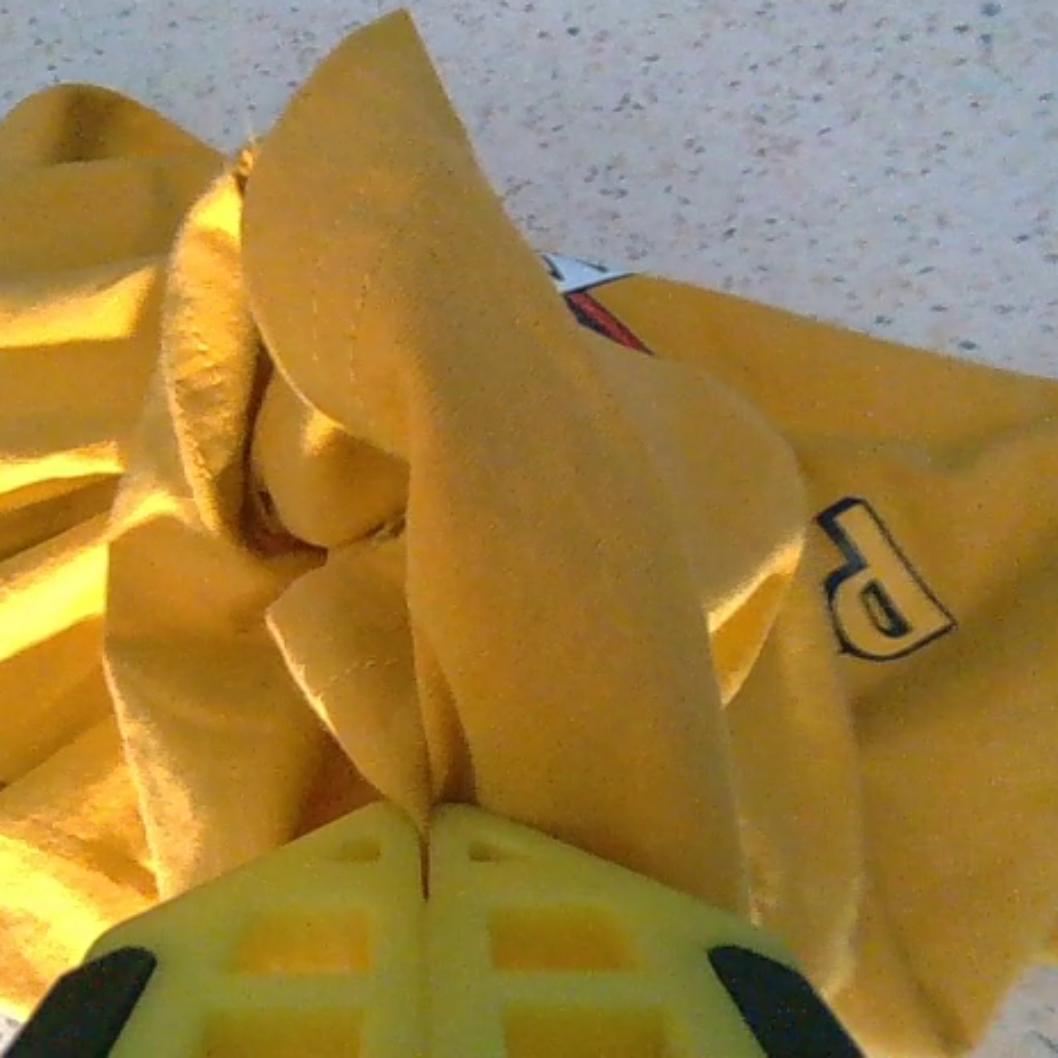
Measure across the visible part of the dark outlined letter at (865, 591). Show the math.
Real span: about 3.2 cm
Opposite edges: (817, 525), (911, 653)
Span in the image = sqrt((911 - 817)^2 + (653 - 525)^2) = 159 px
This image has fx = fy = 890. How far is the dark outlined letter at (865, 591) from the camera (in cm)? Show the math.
Distance from the camera = focal length * real span / span in the image = 890 * 3.2 / 159 = 17.9 cm
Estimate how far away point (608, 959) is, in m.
0.070
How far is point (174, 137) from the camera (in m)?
0.254
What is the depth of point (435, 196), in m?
0.094
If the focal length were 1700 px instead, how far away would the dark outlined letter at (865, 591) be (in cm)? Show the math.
Distance from the camera = focal length * real span / span in the image = 1700 * 3.2 / 159 = 34.2 cm
